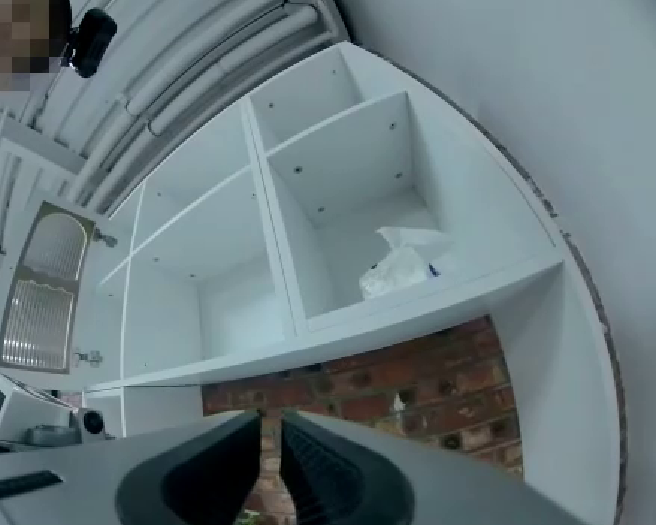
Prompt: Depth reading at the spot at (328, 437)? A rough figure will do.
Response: The distance from the camera to the spot at (328, 437) is 3 inches.

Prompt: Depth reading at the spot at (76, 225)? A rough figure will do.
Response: The distance from the camera to the spot at (76, 225) is 19 inches.

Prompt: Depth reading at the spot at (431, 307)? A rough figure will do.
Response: The distance from the camera to the spot at (431, 307) is 8 inches.

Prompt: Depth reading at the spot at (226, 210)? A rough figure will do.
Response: The distance from the camera to the spot at (226, 210) is 17 inches.

